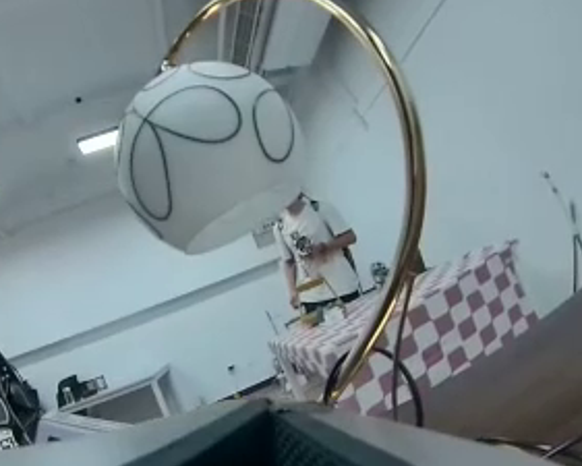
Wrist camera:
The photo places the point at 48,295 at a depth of 9.8 ft.
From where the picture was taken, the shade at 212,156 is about 0.5 ft away.
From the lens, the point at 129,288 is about 10.8 ft away.
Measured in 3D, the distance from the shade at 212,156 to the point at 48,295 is 13.2 ft.
